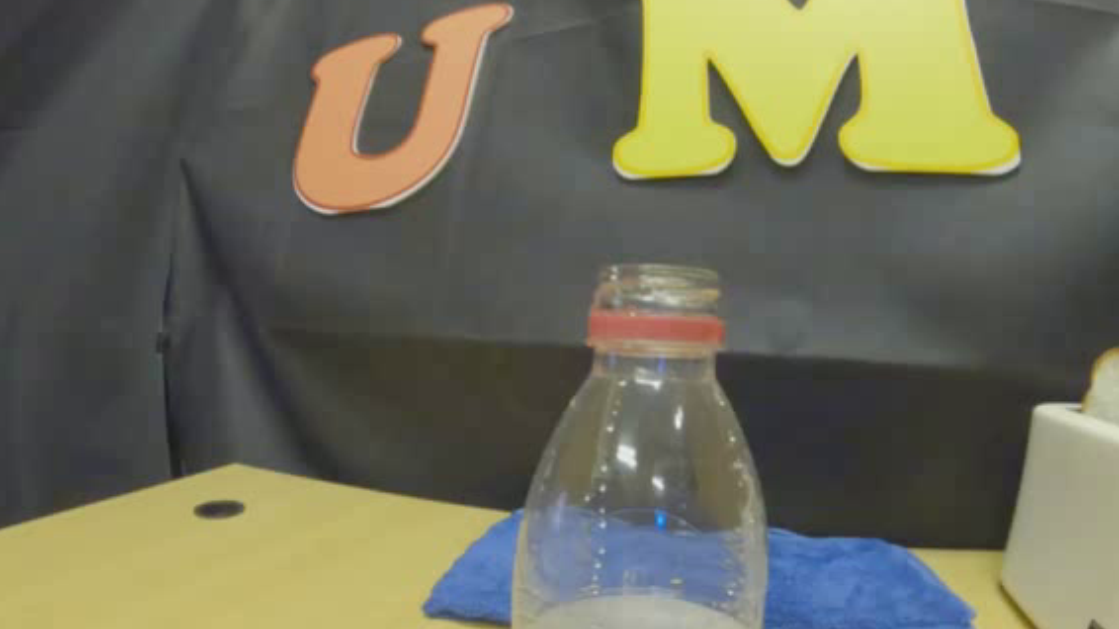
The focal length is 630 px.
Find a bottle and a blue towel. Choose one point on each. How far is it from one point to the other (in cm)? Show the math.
Bottle: at (635, 600), depth: about 12.5 cm
Blue towel: at (855, 596), depth: about 40.4 cm
Offset across the image: about 18.6 cm
Depth offset = 40.4 - 12.5 = 27.9 cm
Straight-line distance = sqrt(offset across the image^2 + depth offset^2) = sqrt(18.6^2 + 27.9^2) = 33.5 cm
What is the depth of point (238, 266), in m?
0.80
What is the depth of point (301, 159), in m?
0.75
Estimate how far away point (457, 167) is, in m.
0.64
